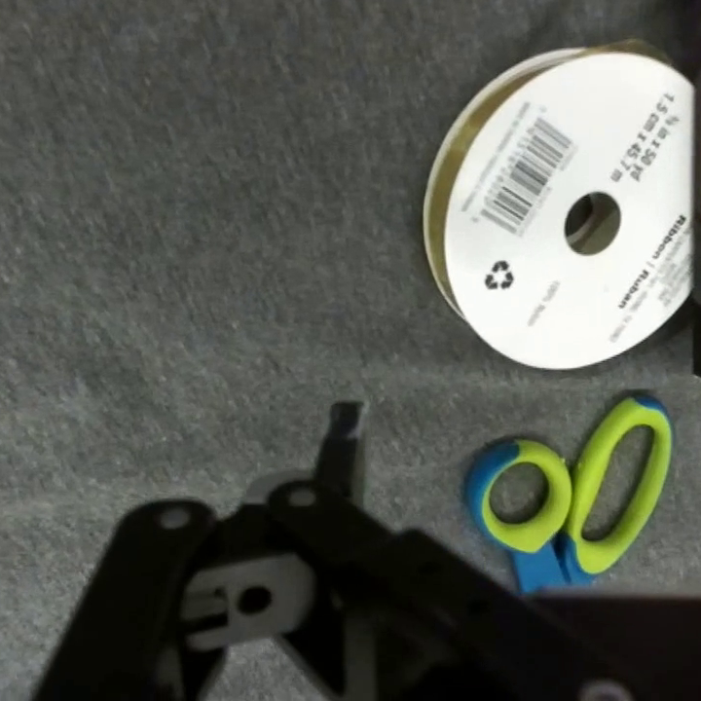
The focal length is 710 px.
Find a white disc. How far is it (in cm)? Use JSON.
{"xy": [586, 134], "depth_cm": 21.3}
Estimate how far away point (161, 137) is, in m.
0.200
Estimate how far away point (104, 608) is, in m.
0.088
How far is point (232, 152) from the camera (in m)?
0.207
